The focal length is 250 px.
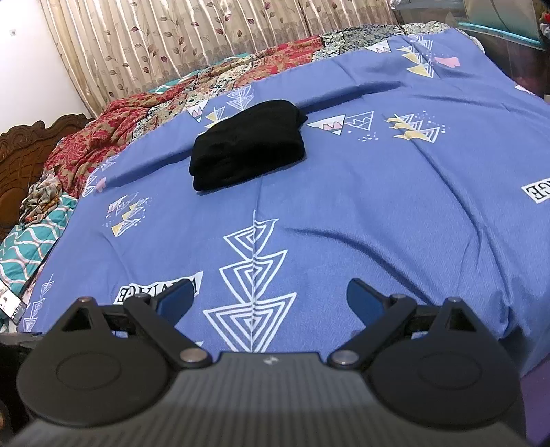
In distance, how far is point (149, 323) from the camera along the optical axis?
69mm

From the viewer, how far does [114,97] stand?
1.30 m

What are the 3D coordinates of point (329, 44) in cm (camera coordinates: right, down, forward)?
(22.1, -64.9, 76.6)

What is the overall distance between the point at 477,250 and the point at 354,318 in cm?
13.4

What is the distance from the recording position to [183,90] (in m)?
1.09

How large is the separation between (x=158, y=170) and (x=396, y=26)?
0.94 m

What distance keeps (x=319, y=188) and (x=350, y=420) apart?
31.6 cm

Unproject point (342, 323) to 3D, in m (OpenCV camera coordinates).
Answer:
(0.061, 0.085, 0.194)

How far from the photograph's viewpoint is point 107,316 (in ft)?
0.24

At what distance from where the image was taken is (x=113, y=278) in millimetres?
363

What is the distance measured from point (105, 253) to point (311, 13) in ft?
4.65

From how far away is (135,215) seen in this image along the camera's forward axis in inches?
20.03

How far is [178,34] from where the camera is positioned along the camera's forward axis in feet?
3.50

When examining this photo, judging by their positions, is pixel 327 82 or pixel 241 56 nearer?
pixel 327 82

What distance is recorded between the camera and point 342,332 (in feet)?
0.62

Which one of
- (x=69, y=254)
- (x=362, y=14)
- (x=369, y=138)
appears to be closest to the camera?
(x=369, y=138)

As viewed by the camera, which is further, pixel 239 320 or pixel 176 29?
pixel 176 29

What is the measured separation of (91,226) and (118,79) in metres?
1.20

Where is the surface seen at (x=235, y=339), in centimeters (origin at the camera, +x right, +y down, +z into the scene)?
(-3.1, 11.0, 21.9)

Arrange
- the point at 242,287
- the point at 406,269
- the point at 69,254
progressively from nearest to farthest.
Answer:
the point at 406,269 → the point at 242,287 → the point at 69,254

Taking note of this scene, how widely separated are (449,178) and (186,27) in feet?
4.71

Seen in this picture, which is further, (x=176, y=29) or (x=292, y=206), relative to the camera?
(x=176, y=29)

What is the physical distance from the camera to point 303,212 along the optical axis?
31.3 cm
